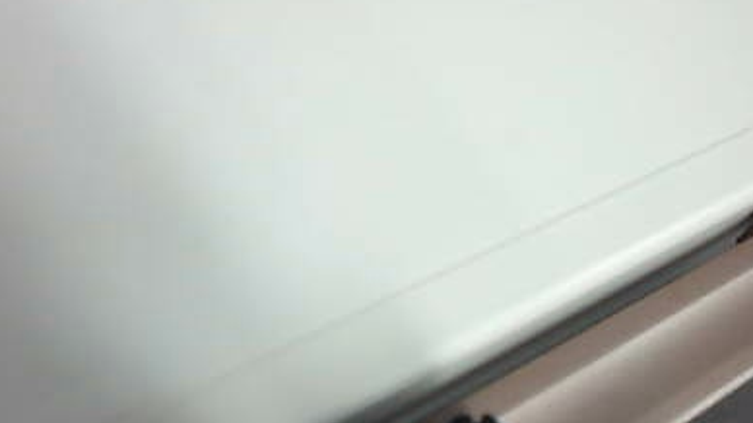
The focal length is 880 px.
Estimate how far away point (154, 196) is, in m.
0.12
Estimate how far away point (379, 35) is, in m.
0.15
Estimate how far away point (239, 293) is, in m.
0.12
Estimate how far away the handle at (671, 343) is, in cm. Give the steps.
True size ≈ 2.2 cm
Opposite edges: (643, 299), (711, 406)
Size in the image = √((711 - 643)² + (406 - 299)²) = 127 px
Depth = focal length · true size / size in the image = 880 · 2.2 / 127 = 15.2 cm
